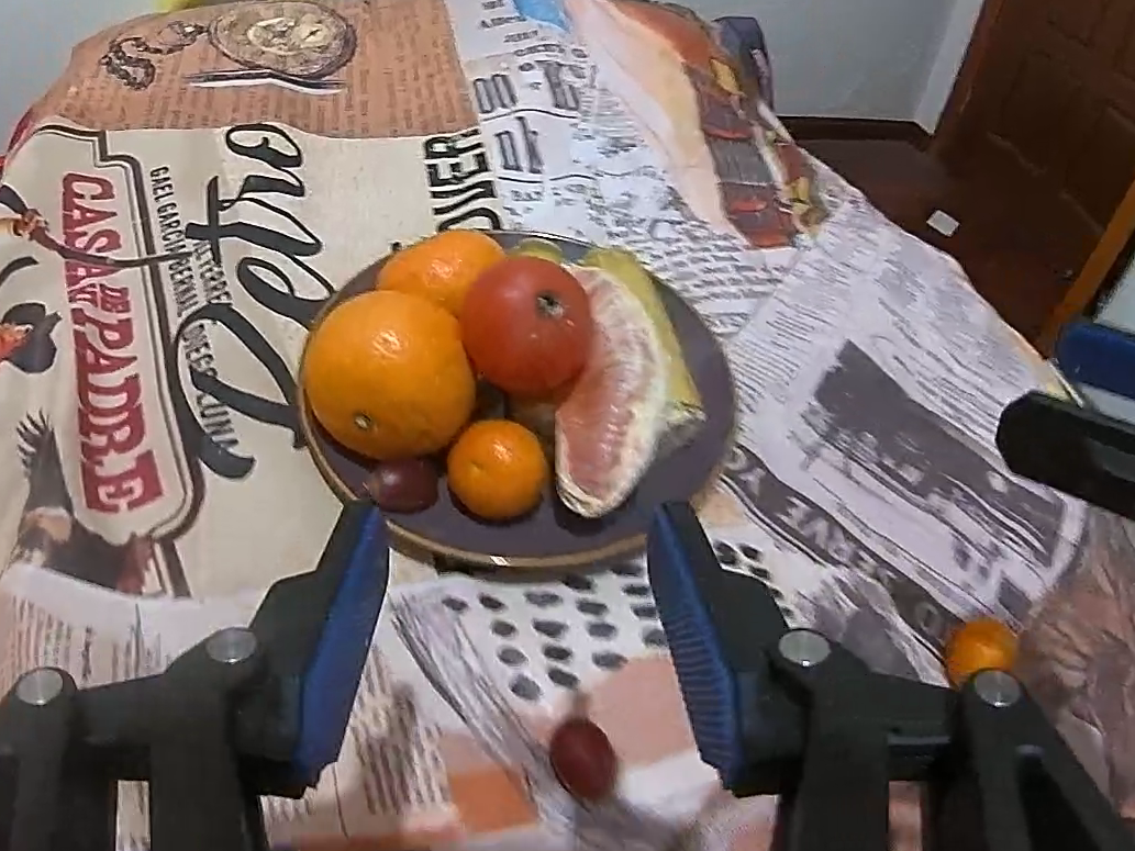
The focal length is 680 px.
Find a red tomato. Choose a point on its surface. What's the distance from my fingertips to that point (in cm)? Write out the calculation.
Where the fingertips would meet: at (521, 521), depth ~ 13.1 cm
Red tomato: at (529, 325), depth ~ 23.0 cm
Forward = object depth - fingertip depth = 23.0 - 13.1 = 9.9 cm
Right of the fingertips ~ 0.3 cm
Down from the fingertips ~ -4.1 cm
Total distance = sqrt(forward**2 + right**2 + down**2) = sqrt(9.9**2 + 0.3**2 + (-4.1)**2) = 10.7 cm
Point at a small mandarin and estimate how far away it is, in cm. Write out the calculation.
Location: (499, 470)
Edge pixels: (498, 418), (498, 522)
Span in the image = 522 - 418 = 104 px
True span ~ 3.9 cm
Distance = focal length * true span / span in the image = 680 * 3.9 / 104 = 25.5 cm
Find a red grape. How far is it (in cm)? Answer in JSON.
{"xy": [583, 756], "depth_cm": 18.4}
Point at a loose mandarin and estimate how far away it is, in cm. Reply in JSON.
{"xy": [982, 649], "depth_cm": 21.4}
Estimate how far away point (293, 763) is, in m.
0.06
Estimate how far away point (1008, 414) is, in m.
0.12
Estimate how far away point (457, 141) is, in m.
0.47
